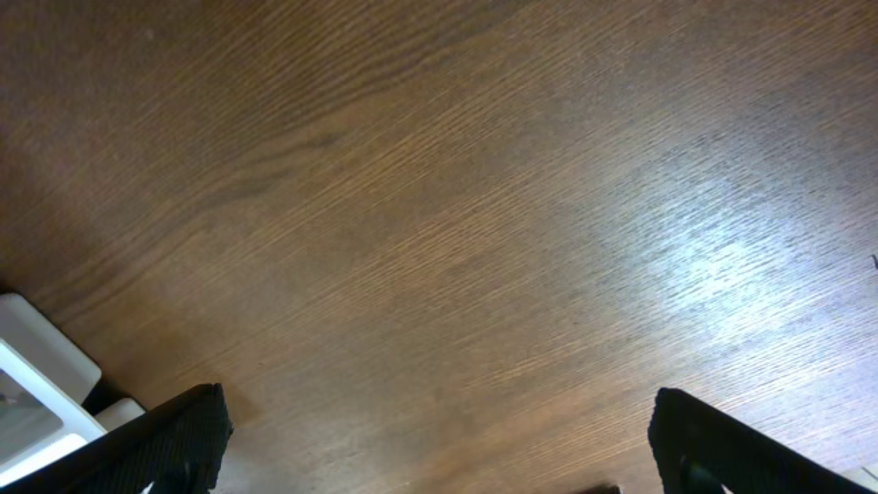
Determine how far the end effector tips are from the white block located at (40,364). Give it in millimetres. Close to 316 millimetres.
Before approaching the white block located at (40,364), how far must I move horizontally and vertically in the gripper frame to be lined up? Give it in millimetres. It's 253 millimetres left and 115 millimetres down in the gripper's frame.
